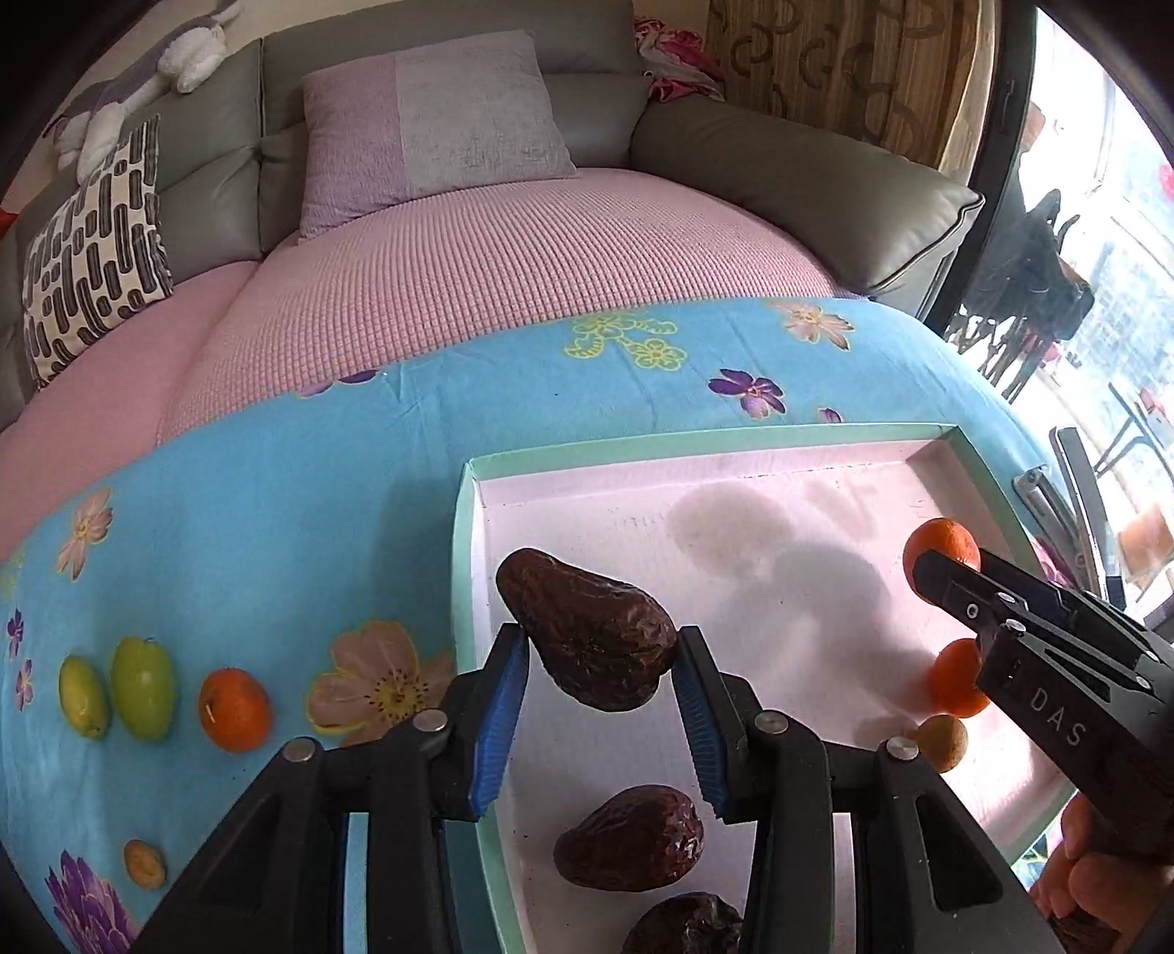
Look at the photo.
1. If the robot picked up the dark brown wrinkled fruit @ x=605, y=641, would it need to carry it left or right to reach the blue flowered cloth @ x=283, y=541?
left
2. Relative to where the dark brown wrinkled fruit @ x=605, y=641 is, is the blue flowered cloth @ x=283, y=541 closer to the lens or farther from it?
farther
3. Is the dark brown wrinkled fruit @ x=605, y=641 narrower than a width of 2 centimetres? Reply YES or NO.
NO
